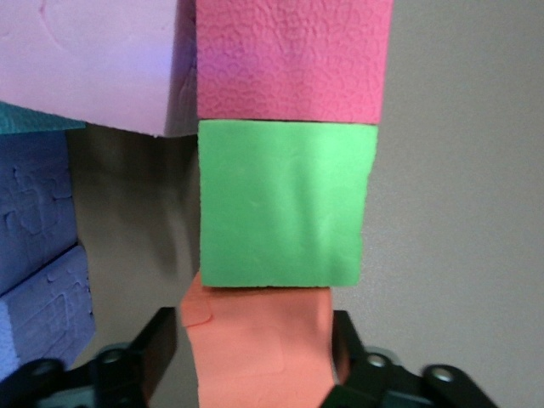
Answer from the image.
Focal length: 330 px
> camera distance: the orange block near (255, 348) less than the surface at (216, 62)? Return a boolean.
false
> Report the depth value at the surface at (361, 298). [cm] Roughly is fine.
19 cm
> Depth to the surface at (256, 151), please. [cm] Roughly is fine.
11 cm
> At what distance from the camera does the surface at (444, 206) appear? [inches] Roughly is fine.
7 in
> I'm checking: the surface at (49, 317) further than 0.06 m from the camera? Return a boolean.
true
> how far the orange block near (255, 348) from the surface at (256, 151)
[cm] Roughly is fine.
8 cm
